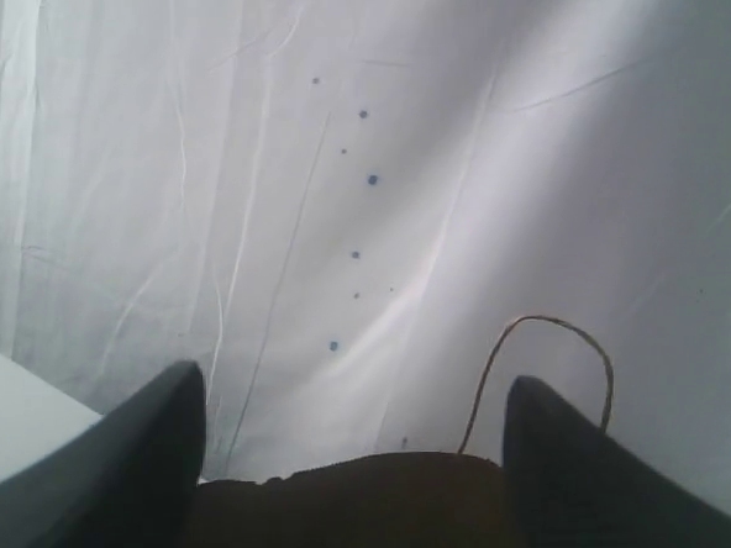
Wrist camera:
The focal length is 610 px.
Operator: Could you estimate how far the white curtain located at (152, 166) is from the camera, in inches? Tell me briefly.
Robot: The white curtain located at (152, 166) lies at roughly 28.5 inches from the camera.
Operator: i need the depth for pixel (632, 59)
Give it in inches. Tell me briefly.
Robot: The depth of pixel (632, 59) is 18.3 inches.
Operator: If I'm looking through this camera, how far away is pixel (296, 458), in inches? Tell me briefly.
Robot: In this image, the depth of pixel (296, 458) is roughly 29.1 inches.
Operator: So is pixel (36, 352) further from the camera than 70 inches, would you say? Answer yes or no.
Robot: No.
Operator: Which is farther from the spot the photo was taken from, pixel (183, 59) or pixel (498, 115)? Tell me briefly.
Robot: Out of pixel (183, 59) and pixel (498, 115), the one further from the camera is pixel (183, 59).
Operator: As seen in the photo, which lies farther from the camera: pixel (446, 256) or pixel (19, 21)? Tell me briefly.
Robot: Between pixel (446, 256) and pixel (19, 21), the more distant from the lens is pixel (19, 21).
